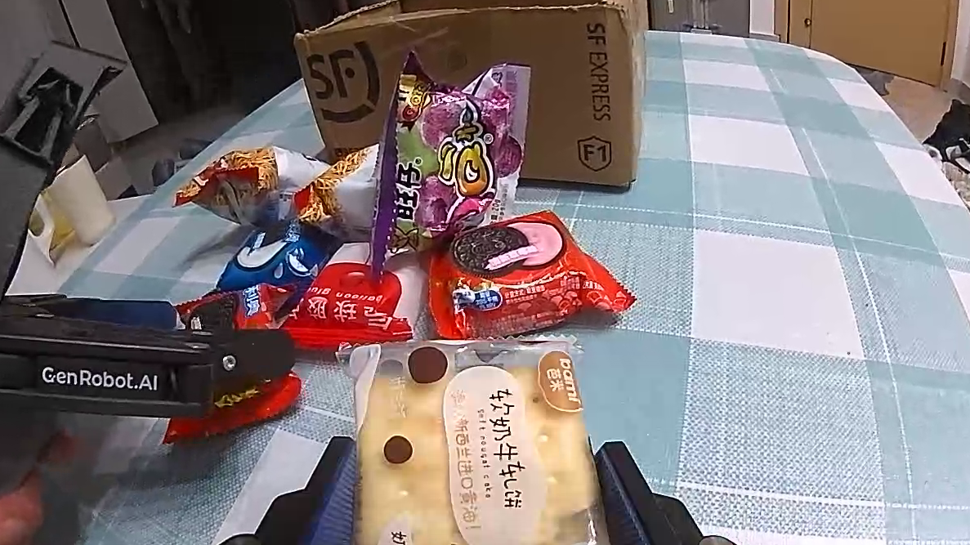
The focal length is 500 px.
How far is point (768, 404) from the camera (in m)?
0.155
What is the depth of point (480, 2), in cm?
33.1
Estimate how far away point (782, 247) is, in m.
0.208
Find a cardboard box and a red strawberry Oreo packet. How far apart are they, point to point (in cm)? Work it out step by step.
Cardboard box: at (569, 27), depth ~ 19.6 cm
Red strawberry Oreo packet: at (520, 274), depth ~ 18.6 cm
Gap across the image ~ 12.0 cm
Depth gap = 19.6 - 18.6 = 1.0 cm
Straight-line distance = sqrt(gap across the image**2 + depth gap**2) = sqrt(12.0**2 + 1.0**2) = 12.0 cm
